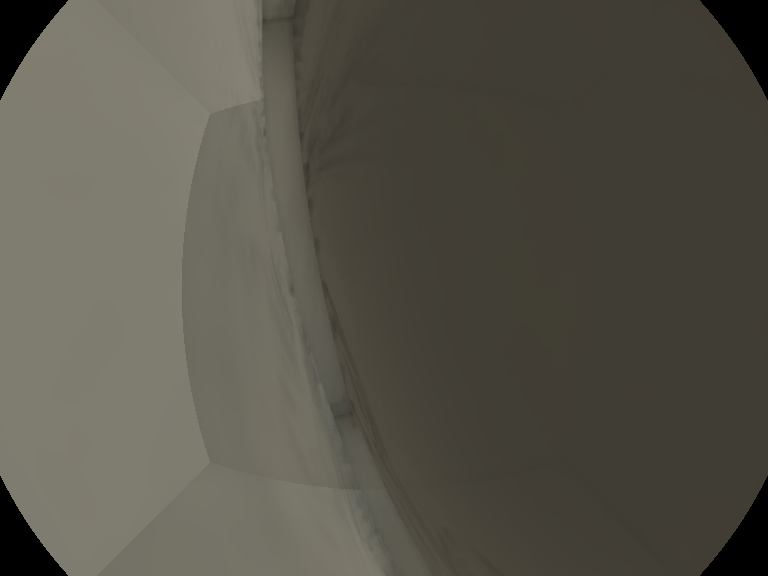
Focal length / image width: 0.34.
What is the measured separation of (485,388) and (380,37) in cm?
35.3

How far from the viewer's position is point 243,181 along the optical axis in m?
0.260

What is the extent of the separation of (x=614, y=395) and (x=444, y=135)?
0.188 metres

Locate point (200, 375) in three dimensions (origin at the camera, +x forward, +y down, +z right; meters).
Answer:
(0.074, 0.032, -0.068)

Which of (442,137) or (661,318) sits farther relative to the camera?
(442,137)

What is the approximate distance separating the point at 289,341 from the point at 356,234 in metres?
0.227

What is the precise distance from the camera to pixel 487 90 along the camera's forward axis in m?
0.107

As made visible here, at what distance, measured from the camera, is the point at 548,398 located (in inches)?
4.79

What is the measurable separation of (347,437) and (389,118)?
200.6cm

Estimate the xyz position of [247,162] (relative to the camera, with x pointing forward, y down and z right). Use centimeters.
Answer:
(30.6, -18.2, -19.8)

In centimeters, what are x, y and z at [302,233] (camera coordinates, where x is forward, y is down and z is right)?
(126.5, -28.1, -42.1)

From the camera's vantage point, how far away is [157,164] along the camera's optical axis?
60 millimetres

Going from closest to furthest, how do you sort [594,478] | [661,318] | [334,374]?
[661,318] → [594,478] → [334,374]

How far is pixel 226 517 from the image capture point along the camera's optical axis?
4.6 centimetres

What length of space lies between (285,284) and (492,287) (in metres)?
0.685

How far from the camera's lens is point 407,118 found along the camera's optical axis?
0.630 ft

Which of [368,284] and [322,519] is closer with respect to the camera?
[322,519]

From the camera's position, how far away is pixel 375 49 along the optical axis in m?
0.197

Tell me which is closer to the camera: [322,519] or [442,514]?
[322,519]

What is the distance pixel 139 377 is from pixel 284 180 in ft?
4.216

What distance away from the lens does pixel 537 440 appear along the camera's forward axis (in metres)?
0.131

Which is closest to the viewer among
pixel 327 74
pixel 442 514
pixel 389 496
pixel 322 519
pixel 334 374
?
pixel 322 519

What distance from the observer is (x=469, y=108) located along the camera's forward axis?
12.5 cm
